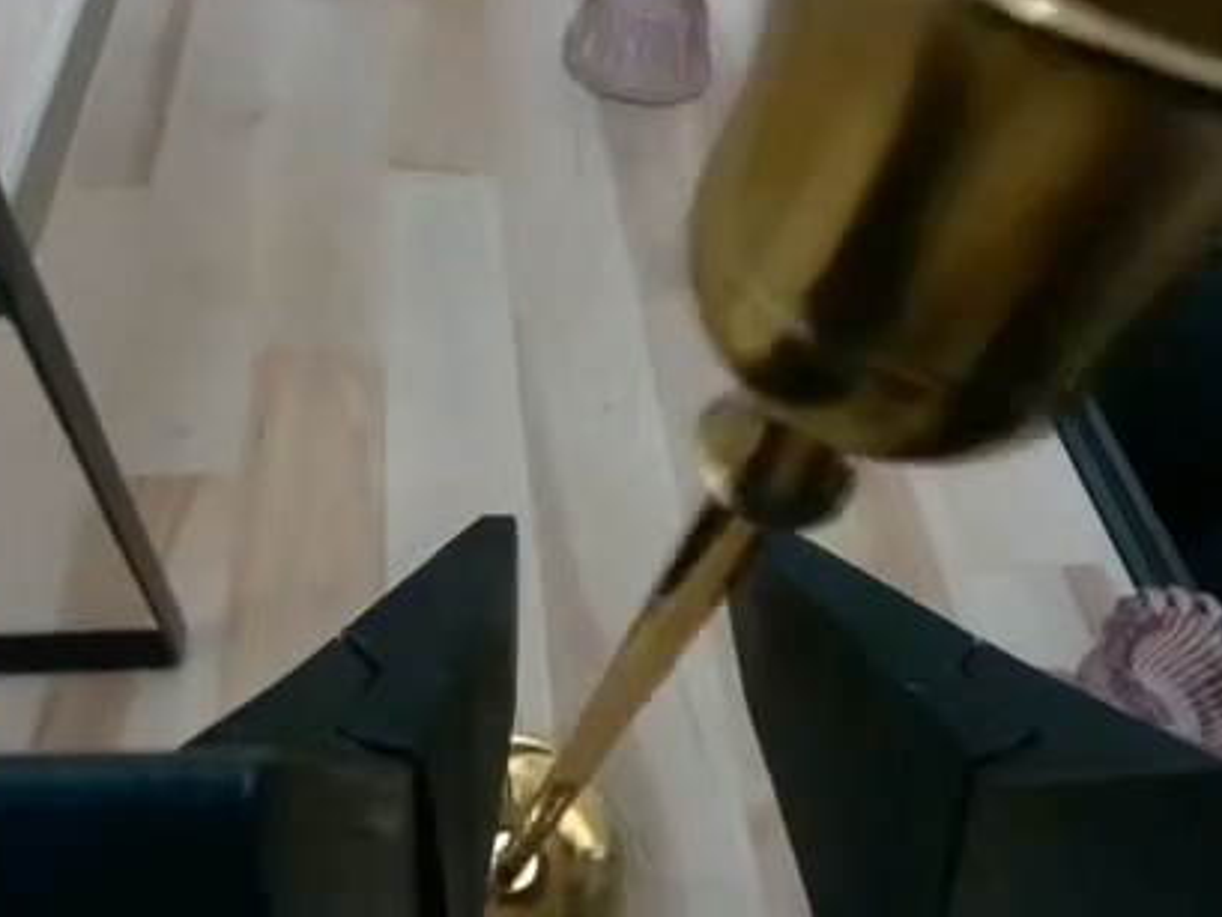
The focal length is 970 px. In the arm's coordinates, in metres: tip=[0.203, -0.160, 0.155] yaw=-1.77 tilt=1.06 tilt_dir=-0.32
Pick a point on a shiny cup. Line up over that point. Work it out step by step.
Shiny cup: at (996, 126)
Spot straight below the gripper: (450, 890)
Gap right in the image ~ -0.001 m
Gap up in the image ~ -0.015 m, ignoring height (the point only appears above the landing spot because of the viewpoint)
Image right, in the arm's axes = (cos(yaw), sin(yaw)) = (cos(-1.77), sin(-1.77)) = (-0.198, -0.980)
Image up, in the arm's axes = (-sin(yaw), cos(yaw)) = (0.980, -0.198)
Move = gap right * image right + gap up * image up = -0.001 * (-0.198, -0.980) + (-0.015) * (0.980, -0.198) = (-0.015, 0.004) m
Target = tip + move = (0.203, -0.160) + (-0.015, 0.004) = (0.188, -0.156) m
Distance to move = sqrt((-0.015)**2 + 0.004**2) = 0.016 m
Lined up before the move (within 0.02 m)? 0.016 < 0.02, so yes
